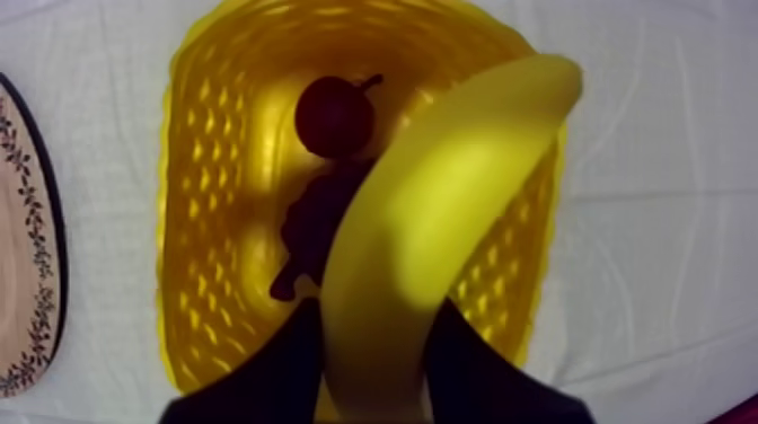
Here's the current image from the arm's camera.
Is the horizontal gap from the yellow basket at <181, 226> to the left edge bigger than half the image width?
no
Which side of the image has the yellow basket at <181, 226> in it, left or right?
left
